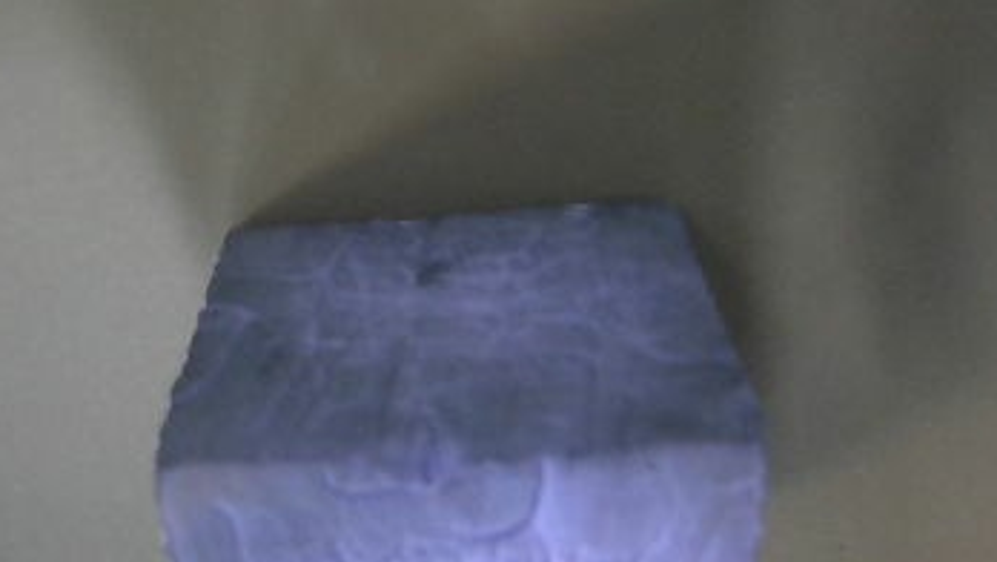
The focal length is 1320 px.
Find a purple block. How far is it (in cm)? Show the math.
Pixel: (465, 543)
Edge pixels: (165, 544), (758, 539)
Apparent size = √((758 − 165)² + (544 − 539)²) = 593 px
Actual size ≈ 6.0 cm
Distance from the camera = focal length × actual size / apparent size = 1320 × 6.0 / 593 = 13.4 cm
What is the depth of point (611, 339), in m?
0.15
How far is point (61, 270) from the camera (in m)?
0.19
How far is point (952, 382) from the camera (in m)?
0.19
